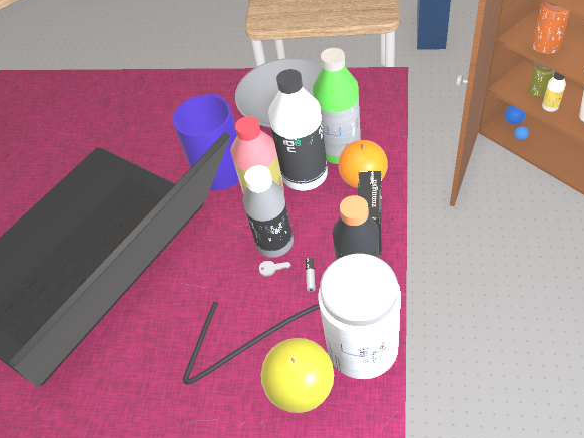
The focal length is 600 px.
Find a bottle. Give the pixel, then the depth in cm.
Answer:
[298, 133], 75.7 cm

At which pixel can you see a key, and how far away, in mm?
[271, 267], 775 mm

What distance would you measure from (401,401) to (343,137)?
1.175 feet

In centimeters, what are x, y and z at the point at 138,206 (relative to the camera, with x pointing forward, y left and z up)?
(85.2, 21.4, 1.7)

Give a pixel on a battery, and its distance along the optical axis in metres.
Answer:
(310, 274), 0.754 metres

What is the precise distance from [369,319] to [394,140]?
0.391 meters

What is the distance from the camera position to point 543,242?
5.584 ft

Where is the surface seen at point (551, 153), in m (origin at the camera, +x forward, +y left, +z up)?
(1.875, -0.824, 0.207)

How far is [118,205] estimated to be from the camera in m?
0.856

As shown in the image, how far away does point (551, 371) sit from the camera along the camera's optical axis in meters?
1.482

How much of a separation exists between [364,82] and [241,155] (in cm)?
30.6

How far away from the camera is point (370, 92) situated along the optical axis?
0.950 meters

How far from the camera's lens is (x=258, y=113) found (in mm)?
941

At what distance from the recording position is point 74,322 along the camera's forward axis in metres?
0.633

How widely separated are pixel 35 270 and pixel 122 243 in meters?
0.270

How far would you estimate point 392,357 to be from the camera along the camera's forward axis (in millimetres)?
659

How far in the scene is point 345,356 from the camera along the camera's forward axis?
24.85 inches
